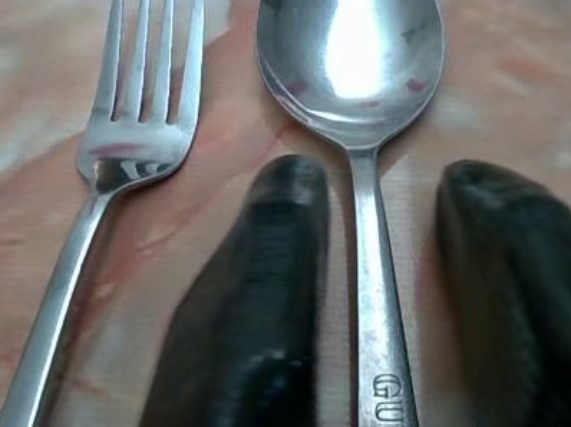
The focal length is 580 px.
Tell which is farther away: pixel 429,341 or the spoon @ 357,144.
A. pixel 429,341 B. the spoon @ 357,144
B.
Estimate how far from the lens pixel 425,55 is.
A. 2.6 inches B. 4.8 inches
B.
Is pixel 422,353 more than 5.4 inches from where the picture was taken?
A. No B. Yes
A.
